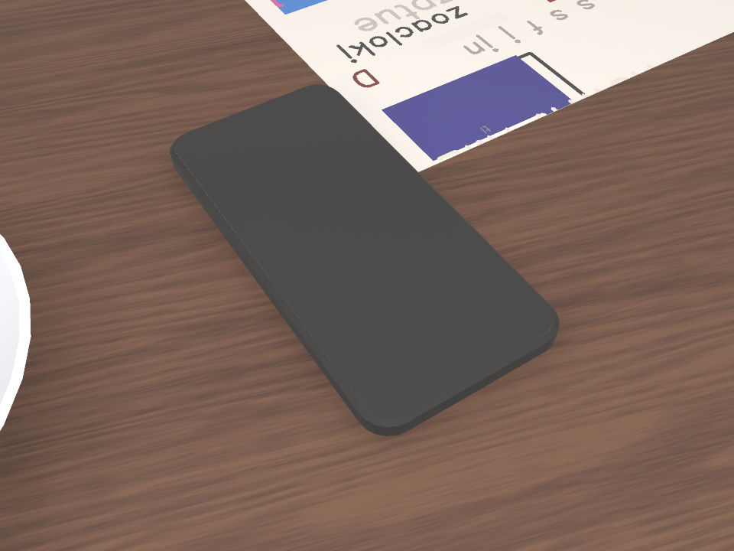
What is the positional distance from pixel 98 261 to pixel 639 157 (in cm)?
19.7

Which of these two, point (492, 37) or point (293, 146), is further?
point (492, 37)

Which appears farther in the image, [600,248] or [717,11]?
[717,11]

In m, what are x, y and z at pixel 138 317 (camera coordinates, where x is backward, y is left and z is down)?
(-0.268, 0.072, 0.013)

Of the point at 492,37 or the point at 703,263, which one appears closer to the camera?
the point at 703,263

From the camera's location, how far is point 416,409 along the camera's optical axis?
0.237 m

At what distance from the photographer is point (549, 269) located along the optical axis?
28.0 cm

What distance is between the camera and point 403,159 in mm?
303

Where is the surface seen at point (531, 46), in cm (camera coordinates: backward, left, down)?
(-36.1, -7.0, -9.7)

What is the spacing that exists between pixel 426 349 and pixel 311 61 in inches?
6.21

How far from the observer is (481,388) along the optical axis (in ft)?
0.815

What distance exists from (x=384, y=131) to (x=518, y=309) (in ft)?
0.332

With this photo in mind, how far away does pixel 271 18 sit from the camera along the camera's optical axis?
375 mm

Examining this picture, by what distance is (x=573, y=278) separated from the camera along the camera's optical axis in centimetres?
27.8

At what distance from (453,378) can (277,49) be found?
183mm

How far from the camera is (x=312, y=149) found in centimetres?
30.7

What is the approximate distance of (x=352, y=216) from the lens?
28.5 cm
